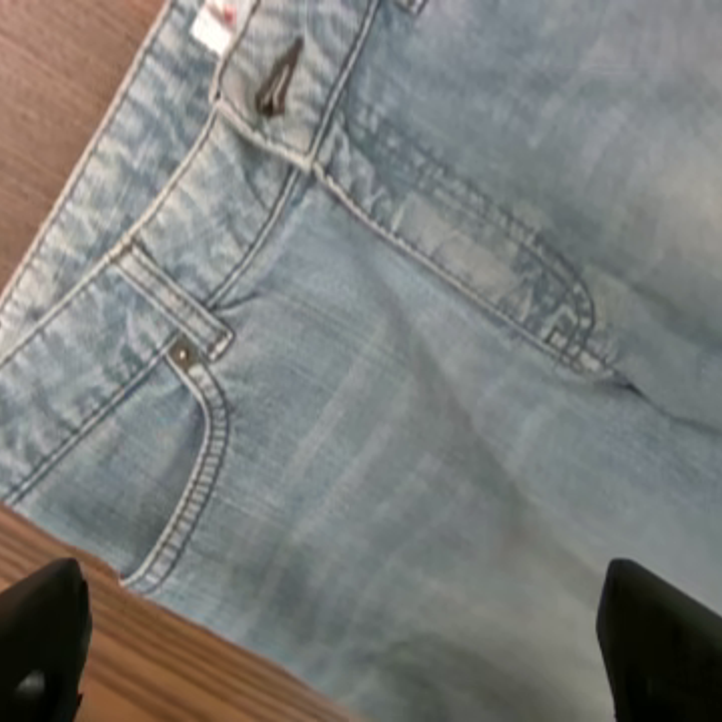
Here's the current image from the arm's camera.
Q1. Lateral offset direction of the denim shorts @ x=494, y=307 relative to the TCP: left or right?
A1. right

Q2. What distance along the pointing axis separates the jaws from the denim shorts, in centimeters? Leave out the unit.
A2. 18.7

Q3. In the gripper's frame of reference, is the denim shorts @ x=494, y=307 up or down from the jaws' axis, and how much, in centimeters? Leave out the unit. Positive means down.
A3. 2.8

